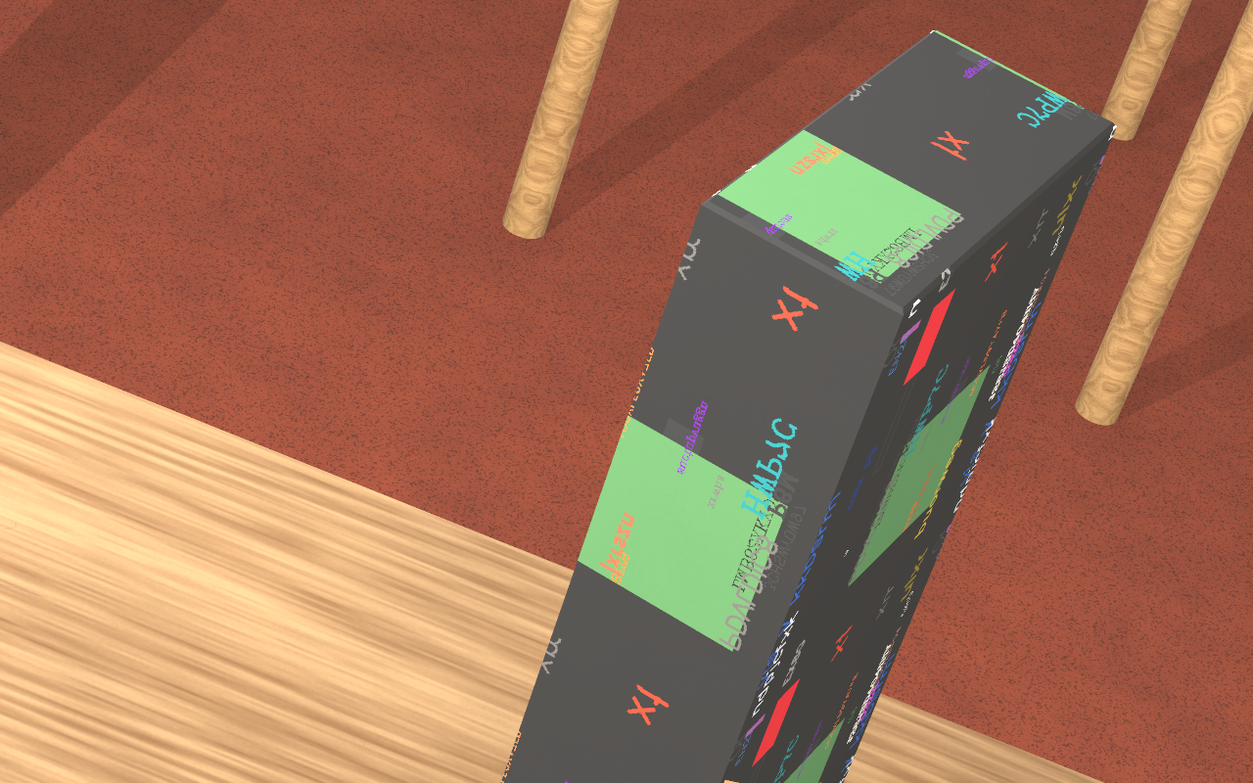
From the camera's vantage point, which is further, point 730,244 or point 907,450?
point 907,450

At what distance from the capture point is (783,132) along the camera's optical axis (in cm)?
247.5

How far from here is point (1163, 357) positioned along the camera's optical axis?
2374 mm

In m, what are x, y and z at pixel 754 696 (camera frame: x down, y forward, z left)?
(0.053, 0.627, -0.022)

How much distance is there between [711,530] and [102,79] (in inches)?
67.66

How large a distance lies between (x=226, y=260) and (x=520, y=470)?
233 mm

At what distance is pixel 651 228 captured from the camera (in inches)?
91.59

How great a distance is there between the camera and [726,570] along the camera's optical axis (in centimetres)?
62.0

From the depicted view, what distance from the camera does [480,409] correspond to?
6.925 ft

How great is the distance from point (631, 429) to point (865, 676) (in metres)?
0.113

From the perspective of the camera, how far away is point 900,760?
774 millimetres

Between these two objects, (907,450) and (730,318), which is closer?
(730,318)

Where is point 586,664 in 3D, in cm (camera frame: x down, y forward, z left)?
(4.8, 64.3, 0.7)

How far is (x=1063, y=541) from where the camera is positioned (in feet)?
7.113

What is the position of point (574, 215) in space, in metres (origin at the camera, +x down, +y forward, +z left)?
(-0.112, 2.313, 0.033)

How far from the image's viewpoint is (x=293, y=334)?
2120mm

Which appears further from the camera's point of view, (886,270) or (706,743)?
(706,743)

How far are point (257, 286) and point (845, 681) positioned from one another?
4.872 feet

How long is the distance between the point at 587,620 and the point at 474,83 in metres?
1.793

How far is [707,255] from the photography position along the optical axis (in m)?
0.596

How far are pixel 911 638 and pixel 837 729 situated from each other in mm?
1345
